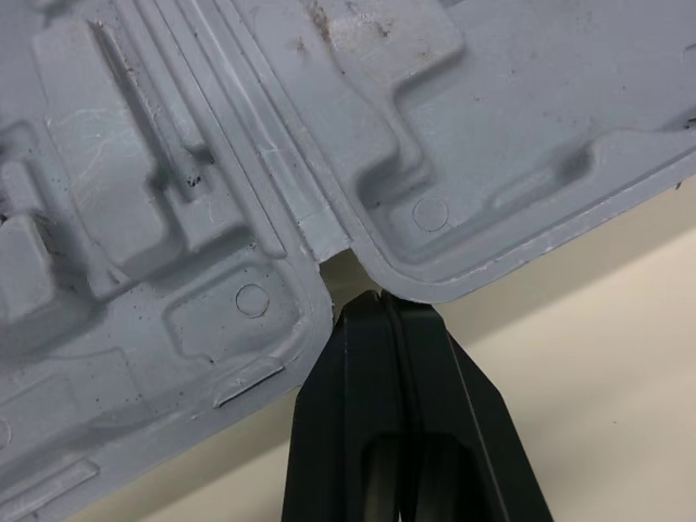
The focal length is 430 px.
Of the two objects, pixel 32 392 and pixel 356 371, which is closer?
pixel 356 371

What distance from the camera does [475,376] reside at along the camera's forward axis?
0.228 ft

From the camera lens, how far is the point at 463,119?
0.104 m

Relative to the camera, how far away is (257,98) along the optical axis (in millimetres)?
91

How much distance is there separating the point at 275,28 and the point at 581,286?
0.094 m

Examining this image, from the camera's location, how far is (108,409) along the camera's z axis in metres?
0.102

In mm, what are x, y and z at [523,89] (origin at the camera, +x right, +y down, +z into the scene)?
(43, -44, 104)

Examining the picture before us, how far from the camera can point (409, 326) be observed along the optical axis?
79 mm

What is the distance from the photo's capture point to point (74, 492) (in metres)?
0.082

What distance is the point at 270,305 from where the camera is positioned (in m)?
0.103

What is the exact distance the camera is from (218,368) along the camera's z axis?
10.1cm

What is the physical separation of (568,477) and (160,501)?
98 millimetres

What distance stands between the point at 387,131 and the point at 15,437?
11.5 centimetres

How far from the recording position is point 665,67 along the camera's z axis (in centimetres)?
10.2

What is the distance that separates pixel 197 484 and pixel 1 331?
0.057m

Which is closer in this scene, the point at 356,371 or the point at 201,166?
the point at 356,371

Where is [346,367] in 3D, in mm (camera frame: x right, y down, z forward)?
(-1, 17, 72)

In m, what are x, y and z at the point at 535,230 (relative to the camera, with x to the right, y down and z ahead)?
(0.037, -0.007, 0.083)

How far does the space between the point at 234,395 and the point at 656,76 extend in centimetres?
12.2
